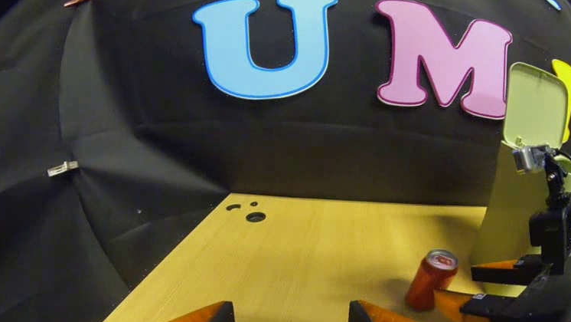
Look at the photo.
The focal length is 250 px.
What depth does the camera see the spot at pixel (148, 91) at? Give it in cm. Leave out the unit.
60.3
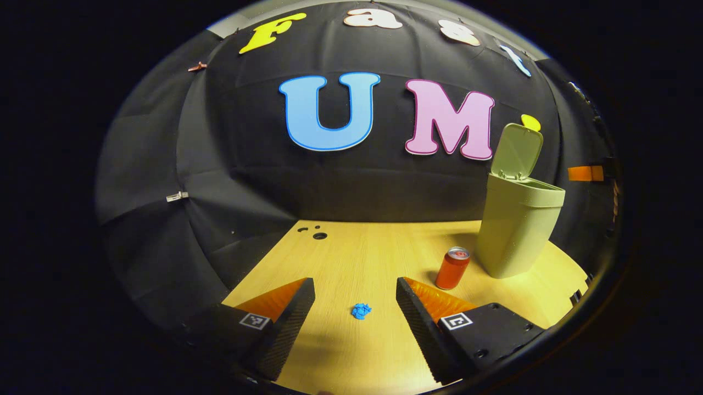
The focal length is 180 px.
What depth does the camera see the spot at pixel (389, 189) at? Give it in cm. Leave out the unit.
62.5
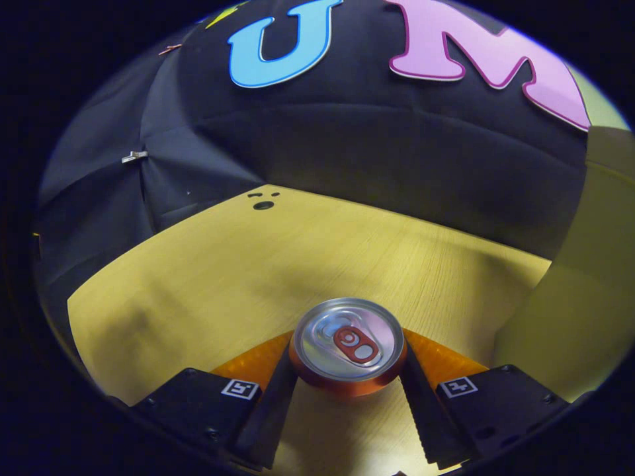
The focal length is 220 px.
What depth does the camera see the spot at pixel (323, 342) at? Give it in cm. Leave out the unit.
8.8
